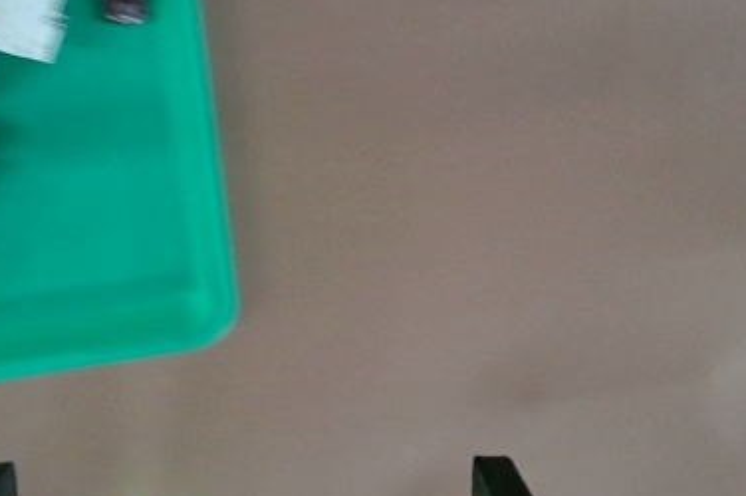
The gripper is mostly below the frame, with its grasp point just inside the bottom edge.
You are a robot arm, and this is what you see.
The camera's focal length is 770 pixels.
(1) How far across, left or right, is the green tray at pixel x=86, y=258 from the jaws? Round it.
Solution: Estimate: 14 centimetres left.
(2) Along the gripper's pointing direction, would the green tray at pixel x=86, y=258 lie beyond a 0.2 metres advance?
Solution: Yes
